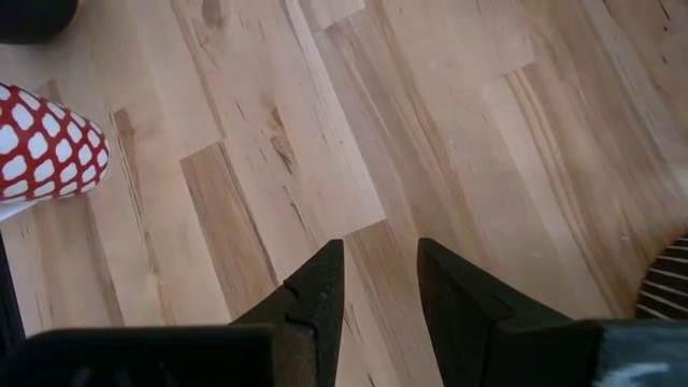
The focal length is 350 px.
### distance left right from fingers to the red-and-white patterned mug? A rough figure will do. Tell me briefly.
211 millimeters to the left to line up with the red-and-white patterned mug.

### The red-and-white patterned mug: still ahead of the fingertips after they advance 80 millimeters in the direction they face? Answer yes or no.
yes

